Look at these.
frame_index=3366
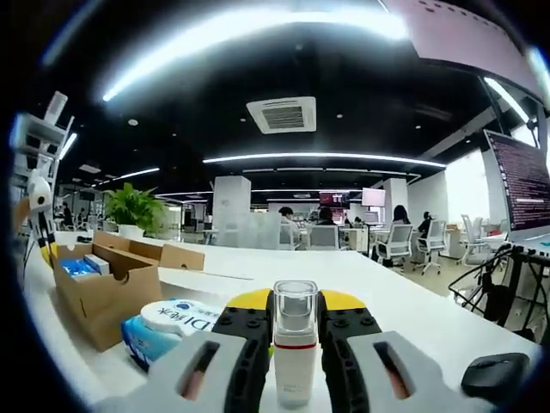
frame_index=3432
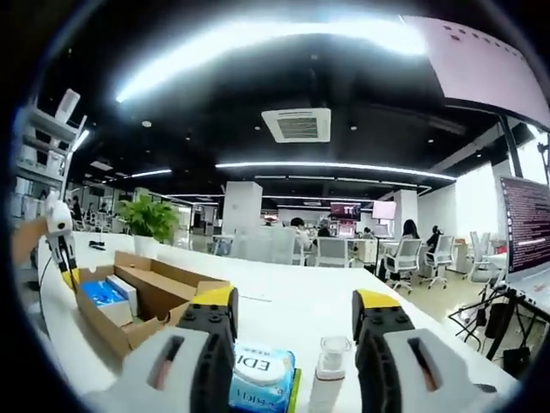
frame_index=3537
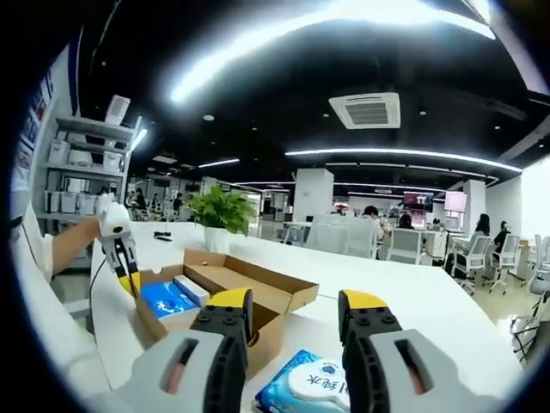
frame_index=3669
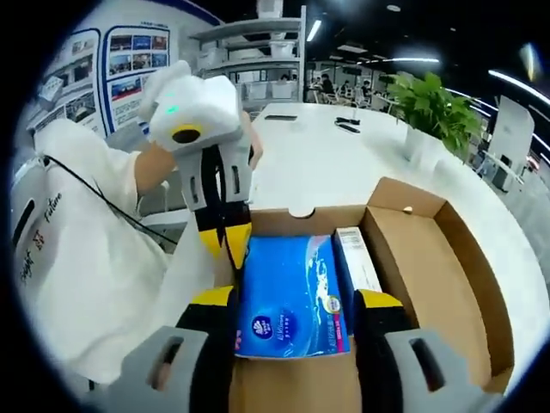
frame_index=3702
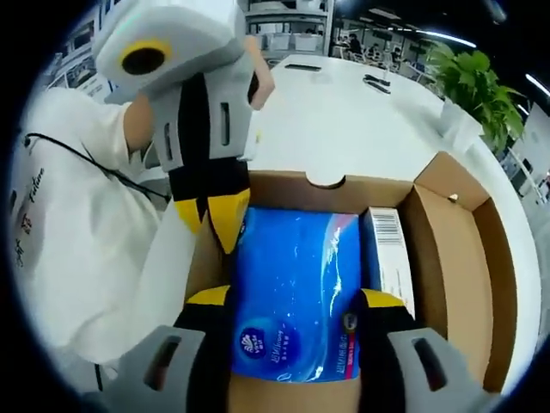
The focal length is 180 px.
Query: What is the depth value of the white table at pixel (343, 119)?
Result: The camera is 0.35m from the white table at pixel (343, 119).
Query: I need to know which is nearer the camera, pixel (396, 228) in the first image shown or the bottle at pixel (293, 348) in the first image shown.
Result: The bottle at pixel (293, 348) in the first image shown, by the look of it.
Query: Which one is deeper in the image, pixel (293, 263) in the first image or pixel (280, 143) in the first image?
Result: The farther one is pixel (280, 143) in the first image.
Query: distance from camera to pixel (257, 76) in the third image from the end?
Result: Approximately 1.91m.
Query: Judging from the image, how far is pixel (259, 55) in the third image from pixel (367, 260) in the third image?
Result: Estimated: 2.33m.
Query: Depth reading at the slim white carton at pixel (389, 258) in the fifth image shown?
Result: Somewhere near 0.11m.
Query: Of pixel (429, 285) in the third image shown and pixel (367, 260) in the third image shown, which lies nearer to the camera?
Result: Pretty sure it's pixel (429, 285) in the third image shown.
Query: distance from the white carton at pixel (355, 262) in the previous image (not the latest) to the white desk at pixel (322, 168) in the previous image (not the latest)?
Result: Close to 0.32m.
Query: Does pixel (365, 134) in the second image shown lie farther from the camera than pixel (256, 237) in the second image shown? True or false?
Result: true
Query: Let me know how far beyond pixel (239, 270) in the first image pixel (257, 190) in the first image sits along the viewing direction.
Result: Pixel (257, 190) in the first image sits 4.41m further back.
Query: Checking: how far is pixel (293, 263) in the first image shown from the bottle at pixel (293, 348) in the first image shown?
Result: roughly 0.66m
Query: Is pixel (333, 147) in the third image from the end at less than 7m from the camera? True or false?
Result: true
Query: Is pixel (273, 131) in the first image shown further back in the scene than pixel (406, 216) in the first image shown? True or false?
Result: true
